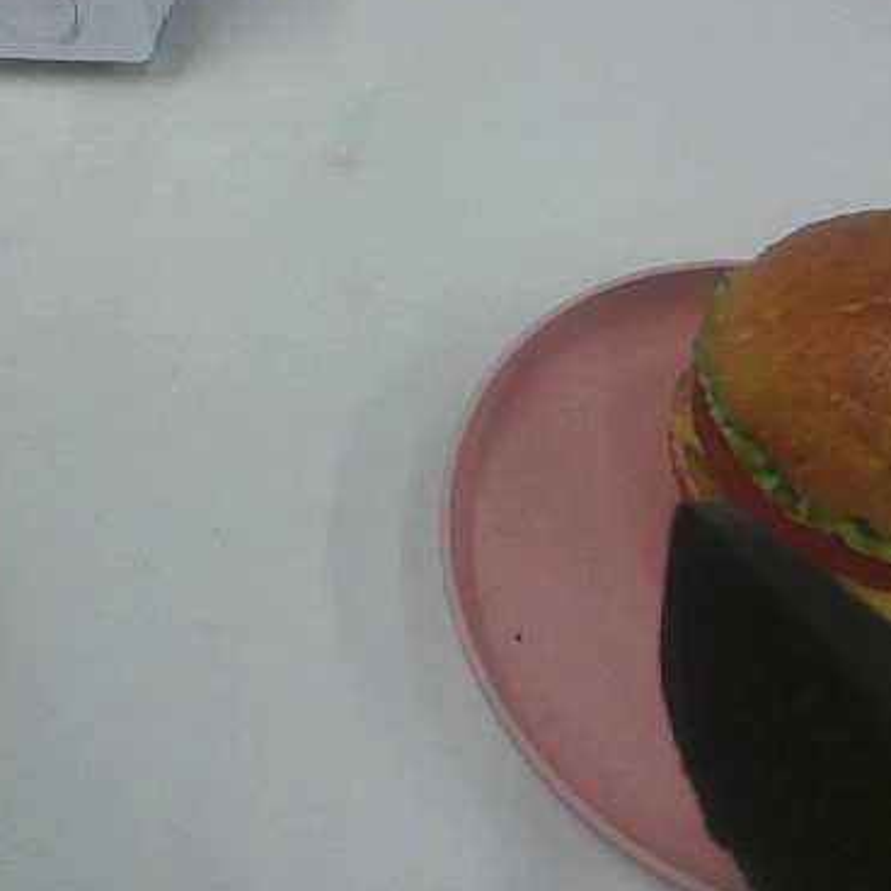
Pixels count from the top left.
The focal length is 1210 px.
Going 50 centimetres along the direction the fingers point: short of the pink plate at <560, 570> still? No
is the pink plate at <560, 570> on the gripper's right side Yes
